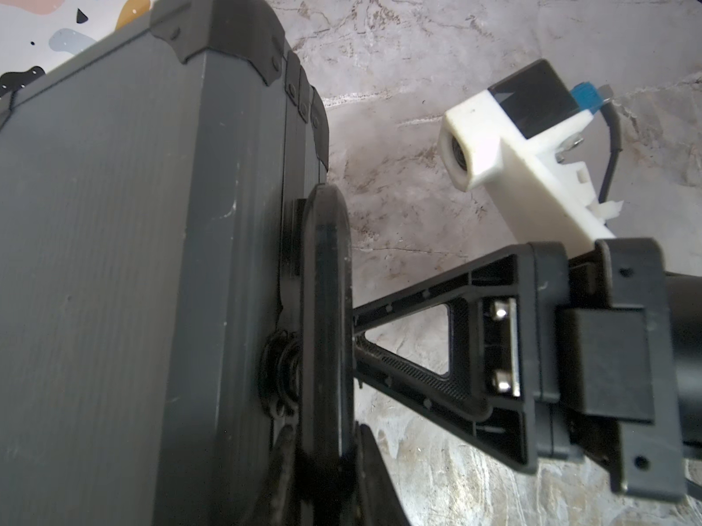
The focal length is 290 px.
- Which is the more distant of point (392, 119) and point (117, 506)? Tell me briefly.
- My answer is point (392, 119).
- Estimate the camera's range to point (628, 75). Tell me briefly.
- Close to 311 mm.
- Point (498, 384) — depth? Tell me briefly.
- 97 mm or so.
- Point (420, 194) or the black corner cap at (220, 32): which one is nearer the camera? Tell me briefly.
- The closer one is the black corner cap at (220, 32).
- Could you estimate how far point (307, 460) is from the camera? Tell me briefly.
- About 65 mm from the camera.
